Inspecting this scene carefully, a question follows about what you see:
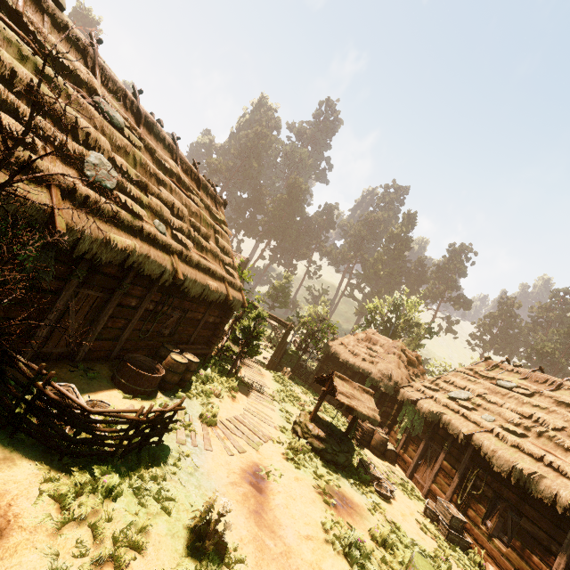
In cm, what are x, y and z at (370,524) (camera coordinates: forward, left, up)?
(823, -248, -690)

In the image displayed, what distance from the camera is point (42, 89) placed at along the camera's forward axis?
5844mm

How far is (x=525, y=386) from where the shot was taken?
1398 centimetres

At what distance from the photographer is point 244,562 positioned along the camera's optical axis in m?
4.95

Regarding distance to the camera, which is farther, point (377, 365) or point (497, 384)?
point (377, 365)

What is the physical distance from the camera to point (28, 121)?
3.58 meters

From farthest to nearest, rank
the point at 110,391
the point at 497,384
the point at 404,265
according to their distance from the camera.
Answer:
the point at 404,265, the point at 497,384, the point at 110,391

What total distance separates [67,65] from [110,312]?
6137 millimetres

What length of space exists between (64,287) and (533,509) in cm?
1484

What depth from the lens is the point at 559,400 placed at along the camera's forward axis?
40.1 feet

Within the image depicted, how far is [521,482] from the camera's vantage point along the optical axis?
9281 mm

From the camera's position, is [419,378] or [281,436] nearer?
[281,436]

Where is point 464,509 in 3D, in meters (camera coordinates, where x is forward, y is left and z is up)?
(10.84, -6.83, -8.56)

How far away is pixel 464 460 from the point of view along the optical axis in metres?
11.8

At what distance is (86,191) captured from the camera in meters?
6.20

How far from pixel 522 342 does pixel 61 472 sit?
70.1 m

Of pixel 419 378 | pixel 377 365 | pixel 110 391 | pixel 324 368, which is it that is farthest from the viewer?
pixel 324 368

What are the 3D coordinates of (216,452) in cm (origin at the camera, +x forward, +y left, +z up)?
(758, 181, -447)

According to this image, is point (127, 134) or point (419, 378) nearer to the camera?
point (127, 134)

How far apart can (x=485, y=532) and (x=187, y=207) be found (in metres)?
16.0

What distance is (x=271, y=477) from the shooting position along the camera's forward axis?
25.0 feet

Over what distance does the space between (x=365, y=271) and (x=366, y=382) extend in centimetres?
4725

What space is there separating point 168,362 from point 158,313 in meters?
1.77
